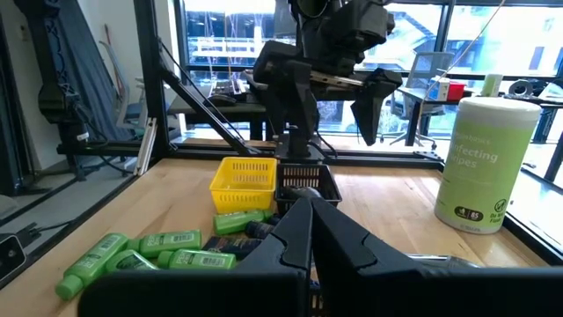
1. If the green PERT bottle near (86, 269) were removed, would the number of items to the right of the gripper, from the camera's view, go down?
No.
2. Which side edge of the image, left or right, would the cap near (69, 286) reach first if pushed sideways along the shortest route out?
Left.
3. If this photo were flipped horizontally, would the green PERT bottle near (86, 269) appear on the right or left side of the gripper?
Right.
